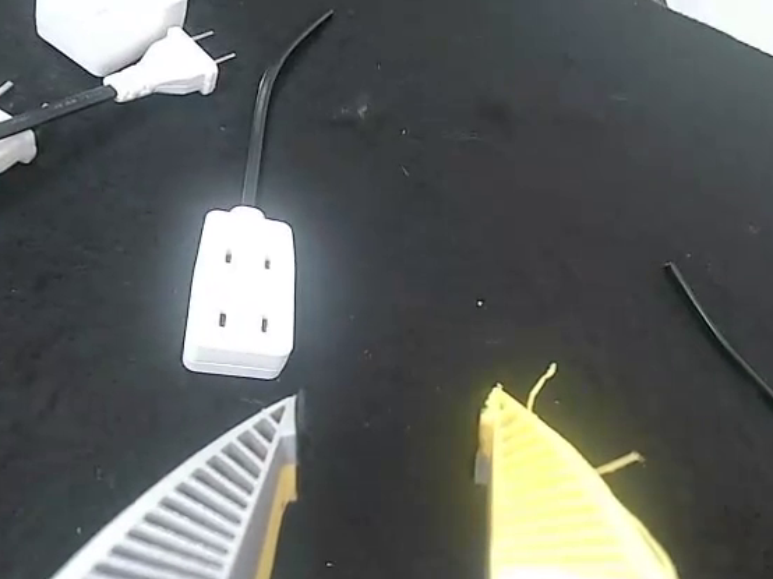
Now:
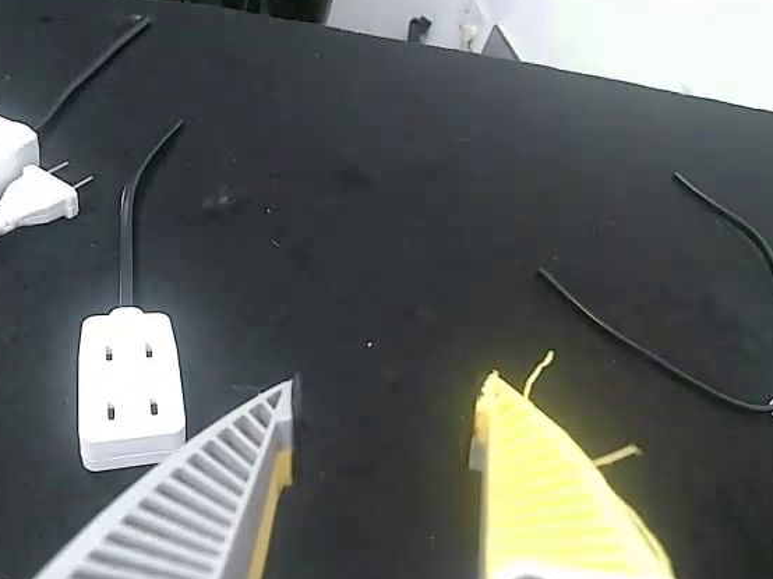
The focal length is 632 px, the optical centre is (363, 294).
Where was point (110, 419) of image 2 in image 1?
[221, 326]
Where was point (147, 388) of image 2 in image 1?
[260, 301]
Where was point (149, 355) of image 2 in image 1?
[268, 265]
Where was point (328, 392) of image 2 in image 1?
[429, 345]
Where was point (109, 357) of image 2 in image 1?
[228, 260]
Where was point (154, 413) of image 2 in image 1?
[263, 330]
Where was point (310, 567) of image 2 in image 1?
[380, 519]
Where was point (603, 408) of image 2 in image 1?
[703, 430]
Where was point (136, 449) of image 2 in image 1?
[238, 361]
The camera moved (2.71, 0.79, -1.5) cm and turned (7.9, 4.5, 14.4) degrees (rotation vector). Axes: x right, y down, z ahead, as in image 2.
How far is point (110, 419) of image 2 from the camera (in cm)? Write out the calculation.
Match in image 1: (221, 326)
Lens distortion: small
Without the rotation = (221, 326) rotated by (-7.9, -4.5, -14.4) degrees = (189, 458)
Parallax in x = 189 - 110 = 79 px
Pixels from centre = 189 - 363 = -174 px
Depth = (focal length * move right - pixels from centre * move ahead) / parallax = (632 * 2.71 - (-174) * (-1.5)) / 79 = (1712.72 - 261) / 79 = 1451.72 / 79 = 18.4 cm
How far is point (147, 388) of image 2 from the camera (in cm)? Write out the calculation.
Match in image 1: (260, 301)
Lens distortion: small
Without the rotation = (260, 301) rotated by (-7.9, -4.5, -14.4) degrees = (223, 421)
Parallax in x = 223 - 147 = 76 px
Pixels from centre = 223 - 363 = -140 px
Depth = (focal length * move right - pixels from centre * move ahead) / parallax = (632 * 2.71 - (-140) * (-1.5)) / 76 = (1712.72 - 210) / 76 = 1502.72 / 76 = 19.8 cm
